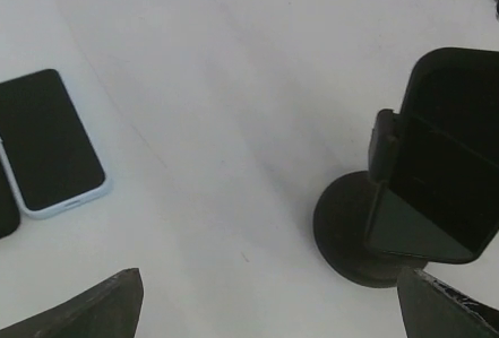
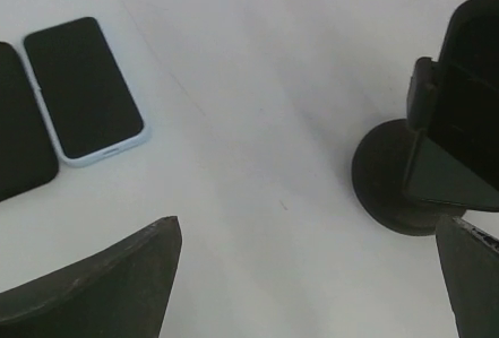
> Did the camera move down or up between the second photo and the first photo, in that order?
up
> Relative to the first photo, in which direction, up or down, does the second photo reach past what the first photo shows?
down
